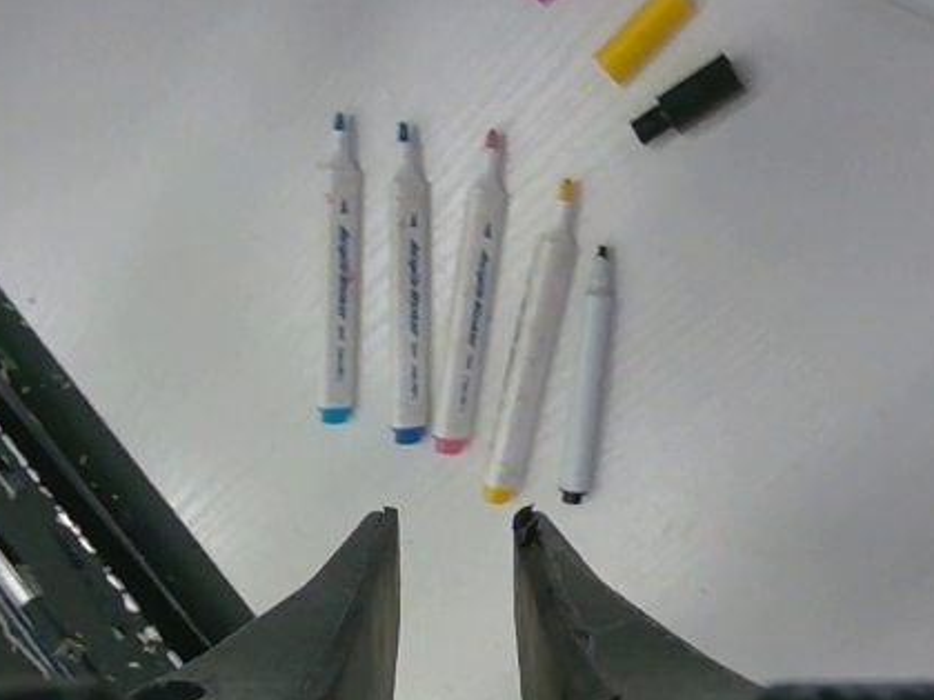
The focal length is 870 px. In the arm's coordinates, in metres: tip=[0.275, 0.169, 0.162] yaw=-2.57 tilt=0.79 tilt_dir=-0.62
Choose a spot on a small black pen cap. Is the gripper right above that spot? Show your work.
Small black pen cap: pixel (717, 83)
Where the gripper would land: (620, 403)
Gap right in the picture ≈ 0.028 m
Gap up in the picture ≈ 0.099 m
Picture right, in the arm's axes = (cos(yaw), sin(yaw)) = (cos(-2.57), sin(-2.57)) = (-0.841, -0.541)
Picture up, in the arm's axes = (-sin(yaw), cos(yaw)) = (0.541, -0.841)
Move = gap right × picture right + gap up × picture up = 0.028 × (-0.841, -0.541) + 0.099 × (0.541, -0.841) = (0.030, -0.098) m
Goal = tip + move = (0.275, 0.169) + (0.030, -0.098) = (0.305, 0.071) m
Distance to move = √(0.030² + (-0.098)²) = 0.102 m
Lined up (within 0.02 m)? 0.102 ≥ 0.02, so no
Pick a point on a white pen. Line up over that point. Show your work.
White pen: pixel (552, 265)
Where the gripper would land: (620, 403)
Gap right in the picture ≈ -0.022 m
Gap up in the picture ≈ 0.046 m
Picture right, in the arm's axes = (cos(yaw), sin(yaw)) = (cos(-2.57), sin(-2.57)) = (-0.841, -0.541)
Picture up, in the arm's axes = (-sin(yaw), cos(yaw)) = (0.541, -0.841)
Move = gap right × picture right + gap up × picture up = -0.022 × (-0.841, -0.541) + 0.046 × (0.541, -0.841) = (0.043, -0.027) m
Goal = tip + move = (0.275, 0.169) + (0.043, -0.027) = (0.318, 0.142) m
Distance to move = √(0.043² + (-0.027)²) = 0.051 m
Lined up before moving (within 0.02 m)? 0.051 ≥ 0.02, so no
